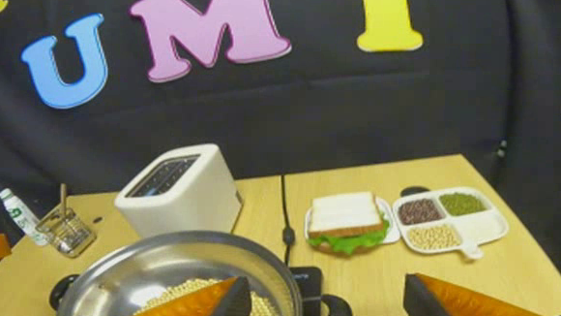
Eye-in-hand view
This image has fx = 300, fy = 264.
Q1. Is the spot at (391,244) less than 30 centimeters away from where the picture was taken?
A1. No

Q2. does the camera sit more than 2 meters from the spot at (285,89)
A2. No

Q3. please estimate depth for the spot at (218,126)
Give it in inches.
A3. 28.3 inches

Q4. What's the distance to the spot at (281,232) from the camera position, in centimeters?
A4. 45.7 centimeters

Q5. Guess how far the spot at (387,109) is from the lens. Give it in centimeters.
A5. 66.9 centimeters

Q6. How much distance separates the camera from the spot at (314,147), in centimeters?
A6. 73.7 centimeters

